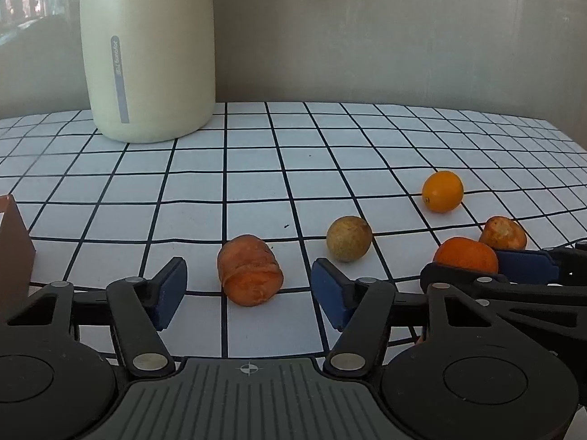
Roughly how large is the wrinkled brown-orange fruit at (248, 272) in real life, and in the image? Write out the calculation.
Actual span ≈ 3.5 cm
Opposite edges: (232, 239), (263, 302)
Span in the image = sqrt((263 - 232)^2 + (302 - 239)^2) = 70 px
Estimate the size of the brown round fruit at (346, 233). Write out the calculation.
Actual span ≈ 2.5 cm
Opposite edges: (339, 218), (359, 258)
Span in the image = sqrt((359 - 339)^2 + (258 - 218)^2) = 45 px
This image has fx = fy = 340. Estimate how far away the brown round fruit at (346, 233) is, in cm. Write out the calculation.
Depth = focal length * actual span / span in the image = 340 * 2.5 / 45 = 18.9 cm
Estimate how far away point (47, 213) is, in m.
0.219
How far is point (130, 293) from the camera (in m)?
0.089
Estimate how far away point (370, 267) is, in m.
0.184
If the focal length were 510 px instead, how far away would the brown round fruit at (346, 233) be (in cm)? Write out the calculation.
Depth = focal length * actual span / span in the image = 510 * 2.5 / 45 = 28.3 cm
